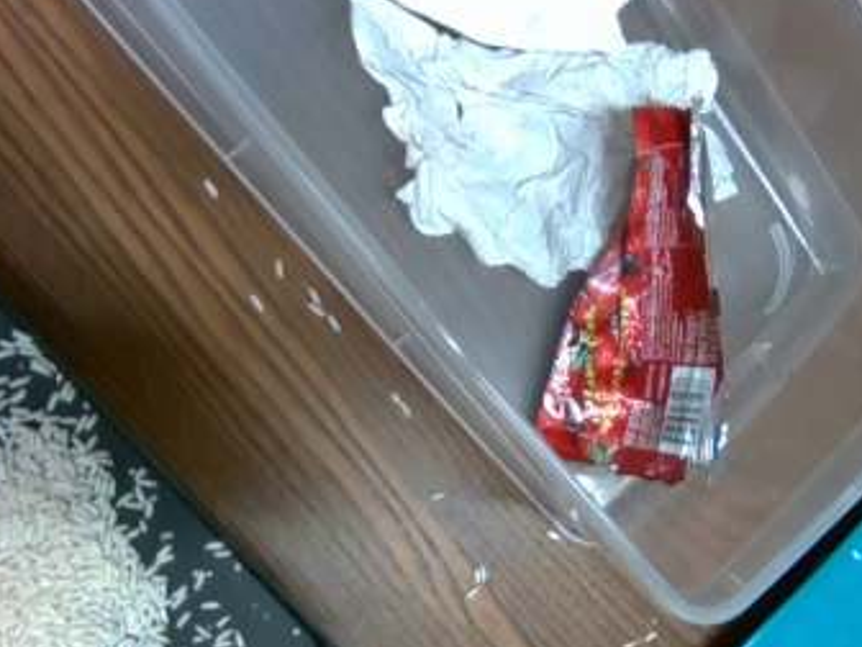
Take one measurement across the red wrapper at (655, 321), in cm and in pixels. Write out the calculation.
Real span ≈ 11.2 cm
Edge pixels: (618, 470), (695, 163)
Span in the image = √((695 − 618)² + (470 − 163)²) = 317 px
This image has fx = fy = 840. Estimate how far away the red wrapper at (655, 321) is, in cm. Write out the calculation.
Depth = focal length × real span / span in the image = 840 × 11.2 / 317 = 29.7 cm
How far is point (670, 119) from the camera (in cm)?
28.4
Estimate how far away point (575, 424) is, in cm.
31.2
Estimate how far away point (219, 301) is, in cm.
28.6
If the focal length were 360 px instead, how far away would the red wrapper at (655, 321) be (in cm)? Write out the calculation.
Depth = focal length × real span / span in the image = 360 × 11.2 / 317 = 12.7 cm
